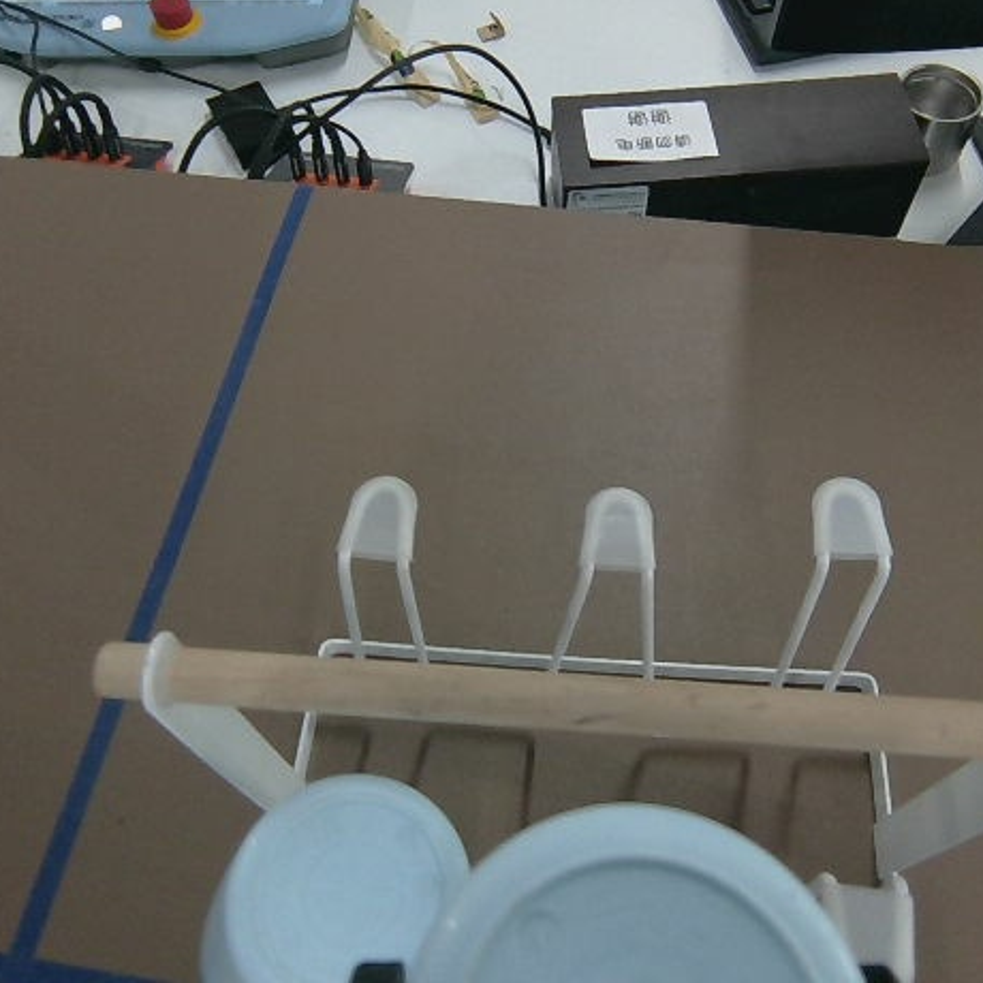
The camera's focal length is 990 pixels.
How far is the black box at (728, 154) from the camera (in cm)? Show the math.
Physical size: about 22.8 cm
Endpoints: (552, 154), (926, 154)
Size in the image = 926 - 552 = 374 px
Distance = focal length * physical size / size in the image = 990 * 22.8 / 374 = 60.4 cm
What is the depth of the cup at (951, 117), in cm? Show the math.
Physical size: about 5.8 cm
Endpoints: (936, 65), (961, 151)
Size in the image = sqrt((961 - 936)^2 + (151 - 65)^2) = 90 px
Distance = focal length * physical size / size in the image = 990 * 5.8 / 90 = 63.8 cm
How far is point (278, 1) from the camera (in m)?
0.741
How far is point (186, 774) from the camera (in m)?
0.397
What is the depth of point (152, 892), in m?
0.376
